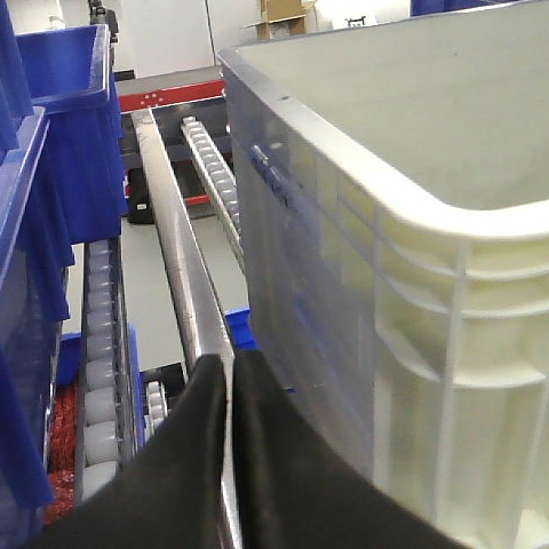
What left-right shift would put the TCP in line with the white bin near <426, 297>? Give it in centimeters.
5.7 cm to the right
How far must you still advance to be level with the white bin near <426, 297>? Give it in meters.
0.043 m
